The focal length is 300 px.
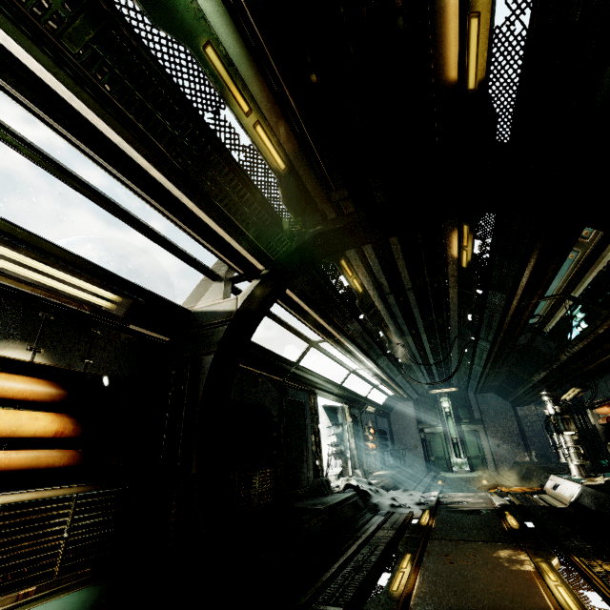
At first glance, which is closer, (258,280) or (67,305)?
(67,305)

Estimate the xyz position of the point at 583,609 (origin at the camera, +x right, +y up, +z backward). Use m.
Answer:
(2.67, -2.92, -2.92)

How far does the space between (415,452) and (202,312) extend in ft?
59.9

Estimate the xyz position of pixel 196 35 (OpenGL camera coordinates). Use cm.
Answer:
(-87, 217, -246)

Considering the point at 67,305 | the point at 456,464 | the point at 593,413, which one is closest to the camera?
the point at 67,305

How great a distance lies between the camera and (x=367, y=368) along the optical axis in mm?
10773

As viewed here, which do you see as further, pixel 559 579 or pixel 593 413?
pixel 593 413

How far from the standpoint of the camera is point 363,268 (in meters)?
5.96

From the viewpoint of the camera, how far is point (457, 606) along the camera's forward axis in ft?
10.5

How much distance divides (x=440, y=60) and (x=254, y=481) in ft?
22.9

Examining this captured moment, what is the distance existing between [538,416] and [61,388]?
821 inches

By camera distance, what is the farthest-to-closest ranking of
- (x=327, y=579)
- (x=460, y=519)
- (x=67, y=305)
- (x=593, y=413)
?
(x=593, y=413)
(x=460, y=519)
(x=327, y=579)
(x=67, y=305)

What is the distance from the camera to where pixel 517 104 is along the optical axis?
2.84 metres

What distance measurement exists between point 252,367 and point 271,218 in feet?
12.1

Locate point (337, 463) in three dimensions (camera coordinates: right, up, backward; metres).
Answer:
(2.34, -11.30, -21.72)

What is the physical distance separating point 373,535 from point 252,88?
729 centimetres

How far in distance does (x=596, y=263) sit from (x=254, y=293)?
21.8ft

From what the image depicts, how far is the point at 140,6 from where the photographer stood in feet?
7.14

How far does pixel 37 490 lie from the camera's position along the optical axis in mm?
2926

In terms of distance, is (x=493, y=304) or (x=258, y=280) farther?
(x=493, y=304)

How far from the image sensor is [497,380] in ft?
47.1

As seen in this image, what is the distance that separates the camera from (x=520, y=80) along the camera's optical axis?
265cm

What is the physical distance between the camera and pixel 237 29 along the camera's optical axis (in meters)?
2.53
